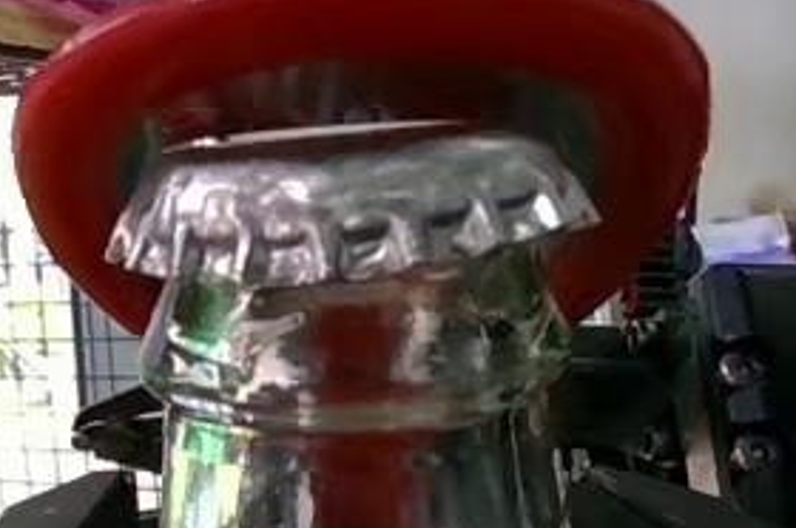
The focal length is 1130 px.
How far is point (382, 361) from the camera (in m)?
0.08
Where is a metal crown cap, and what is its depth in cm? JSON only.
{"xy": [262, 214], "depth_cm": 7.3}
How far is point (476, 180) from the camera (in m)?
0.07
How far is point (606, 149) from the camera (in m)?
0.07
